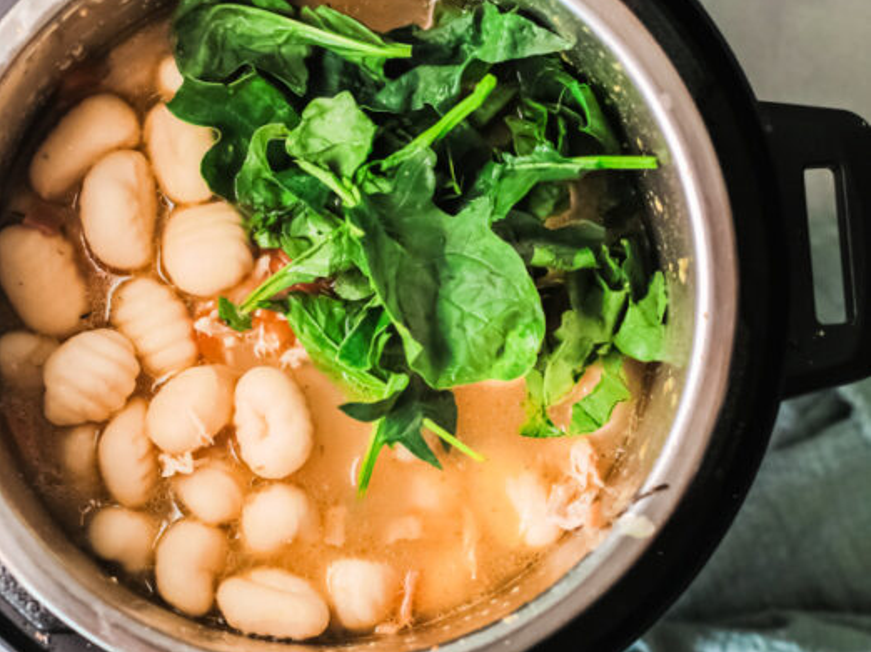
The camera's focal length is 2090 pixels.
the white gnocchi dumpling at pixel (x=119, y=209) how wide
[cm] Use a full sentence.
A gripper closing on the white gnocchi dumpling at pixel (x=119, y=209) needs an opening of about 2.3 cm.
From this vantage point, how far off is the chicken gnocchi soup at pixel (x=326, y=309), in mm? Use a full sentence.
Looking through the camera, the chicken gnocchi soup at pixel (x=326, y=309) is about 623 mm away.
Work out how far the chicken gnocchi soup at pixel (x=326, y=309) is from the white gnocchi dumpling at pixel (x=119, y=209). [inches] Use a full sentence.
The chicken gnocchi soup at pixel (x=326, y=309) and the white gnocchi dumpling at pixel (x=119, y=209) sit about 2.8 in from each other.
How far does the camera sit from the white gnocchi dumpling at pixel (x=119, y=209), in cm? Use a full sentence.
From the lens, the white gnocchi dumpling at pixel (x=119, y=209) is about 63.2 cm away.
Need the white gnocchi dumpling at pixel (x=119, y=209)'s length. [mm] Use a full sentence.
The true length of the white gnocchi dumpling at pixel (x=119, y=209), not its pixel size, is 36 mm.
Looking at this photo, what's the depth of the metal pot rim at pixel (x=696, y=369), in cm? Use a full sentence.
Seen from the camera, the metal pot rim at pixel (x=696, y=369) lies at a depth of 60.1 cm.
